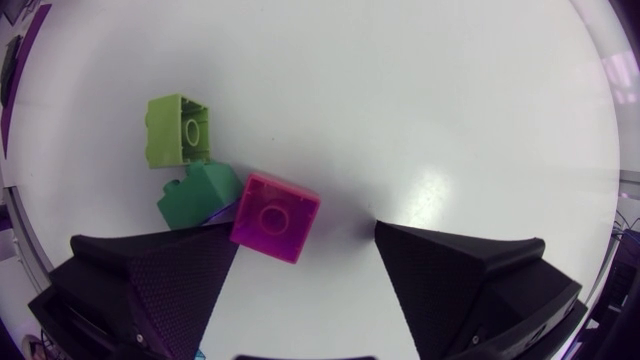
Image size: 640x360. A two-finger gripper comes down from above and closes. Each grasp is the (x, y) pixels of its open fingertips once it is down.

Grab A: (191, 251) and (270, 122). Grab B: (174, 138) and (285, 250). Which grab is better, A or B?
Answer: A

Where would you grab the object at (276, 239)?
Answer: [[193, 234], [255, 141]]

